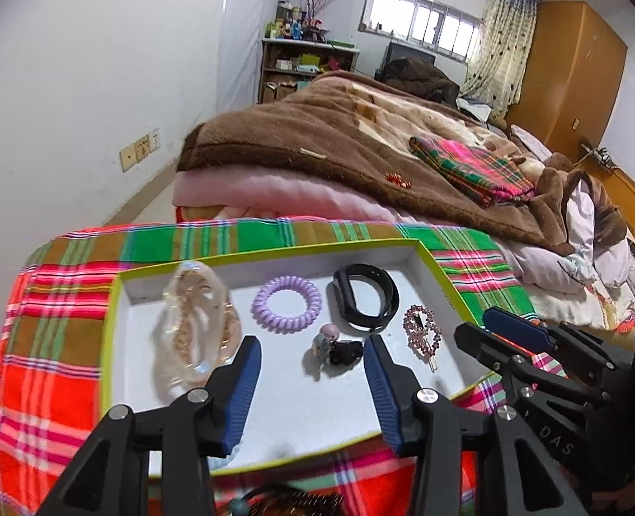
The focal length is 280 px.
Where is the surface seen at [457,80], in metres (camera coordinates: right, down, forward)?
(1.255, -1.604, 1.881)

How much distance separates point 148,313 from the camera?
0.637 feet

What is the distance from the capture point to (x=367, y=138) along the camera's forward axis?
1.836ft

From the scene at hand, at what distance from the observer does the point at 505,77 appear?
64.24 inches

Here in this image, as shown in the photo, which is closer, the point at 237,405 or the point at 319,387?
the point at 237,405

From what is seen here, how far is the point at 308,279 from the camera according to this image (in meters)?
0.247

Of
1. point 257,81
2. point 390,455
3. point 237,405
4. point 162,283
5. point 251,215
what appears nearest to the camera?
point 237,405

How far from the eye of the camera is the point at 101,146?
2.270 feet

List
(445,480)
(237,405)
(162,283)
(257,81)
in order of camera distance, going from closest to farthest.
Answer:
(445,480), (237,405), (162,283), (257,81)

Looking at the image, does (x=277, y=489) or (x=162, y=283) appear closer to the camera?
(x=277, y=489)

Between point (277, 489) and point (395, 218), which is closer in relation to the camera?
point (277, 489)

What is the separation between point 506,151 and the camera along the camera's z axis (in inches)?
34.28

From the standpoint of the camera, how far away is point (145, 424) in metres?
0.061

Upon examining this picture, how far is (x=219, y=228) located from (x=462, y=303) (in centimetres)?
24.3

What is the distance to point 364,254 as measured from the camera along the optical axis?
0.256 metres

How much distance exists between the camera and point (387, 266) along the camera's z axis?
0.274m

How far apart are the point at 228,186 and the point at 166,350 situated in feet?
0.985

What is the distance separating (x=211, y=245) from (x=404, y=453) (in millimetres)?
241

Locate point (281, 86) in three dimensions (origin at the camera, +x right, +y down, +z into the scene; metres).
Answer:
(-0.277, -1.389, 1.920)

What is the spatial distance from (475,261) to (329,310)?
0.705ft

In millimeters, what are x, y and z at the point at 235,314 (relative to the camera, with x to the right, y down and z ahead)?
(-60, 41, 195)

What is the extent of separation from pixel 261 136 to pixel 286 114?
114 mm

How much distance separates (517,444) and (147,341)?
0.746 feet
